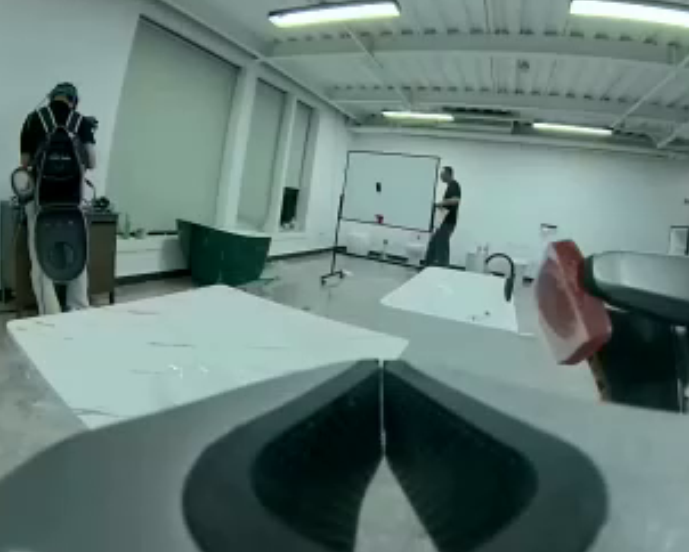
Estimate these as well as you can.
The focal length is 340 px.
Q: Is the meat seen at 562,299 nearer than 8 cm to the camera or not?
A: No
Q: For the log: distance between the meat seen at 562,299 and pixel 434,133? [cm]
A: 511.7 cm
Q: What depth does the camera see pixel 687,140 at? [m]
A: 3.378 m
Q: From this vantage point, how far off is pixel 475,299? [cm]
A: 223.4 cm
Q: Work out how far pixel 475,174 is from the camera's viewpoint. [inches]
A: 182.2 in
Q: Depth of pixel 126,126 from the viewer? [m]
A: 2.854 m
